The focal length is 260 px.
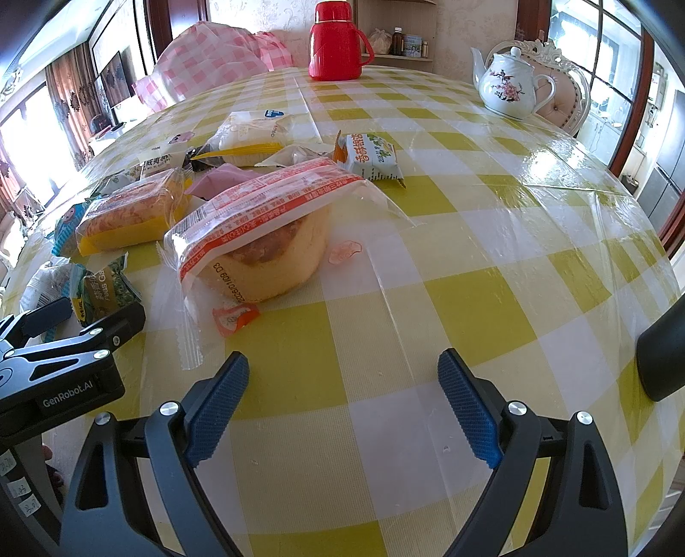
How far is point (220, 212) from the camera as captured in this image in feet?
0.359

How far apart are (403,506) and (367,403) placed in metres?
0.051

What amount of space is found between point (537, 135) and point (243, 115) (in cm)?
50.7

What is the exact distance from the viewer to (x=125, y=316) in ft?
0.357

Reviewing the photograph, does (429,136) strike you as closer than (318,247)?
No

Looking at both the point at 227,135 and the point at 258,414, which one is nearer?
the point at 258,414

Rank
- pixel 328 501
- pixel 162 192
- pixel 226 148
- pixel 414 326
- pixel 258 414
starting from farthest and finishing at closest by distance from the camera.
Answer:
1. pixel 226 148
2. pixel 162 192
3. pixel 414 326
4. pixel 258 414
5. pixel 328 501

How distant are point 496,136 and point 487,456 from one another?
1.363 feet

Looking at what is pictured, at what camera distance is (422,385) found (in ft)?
0.367

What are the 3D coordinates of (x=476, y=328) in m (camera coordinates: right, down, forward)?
(0.071, 0.023, 0.127)

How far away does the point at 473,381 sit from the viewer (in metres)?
0.083

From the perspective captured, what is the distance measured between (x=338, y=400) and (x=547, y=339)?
125mm

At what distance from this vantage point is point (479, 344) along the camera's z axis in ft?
0.400

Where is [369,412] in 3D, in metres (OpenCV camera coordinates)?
(0.011, 0.055, 0.106)

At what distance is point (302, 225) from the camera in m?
0.127

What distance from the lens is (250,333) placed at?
12.9cm

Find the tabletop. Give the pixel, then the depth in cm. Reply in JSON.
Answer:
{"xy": [492, 266], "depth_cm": 15.3}

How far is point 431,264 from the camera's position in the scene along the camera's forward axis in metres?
0.154
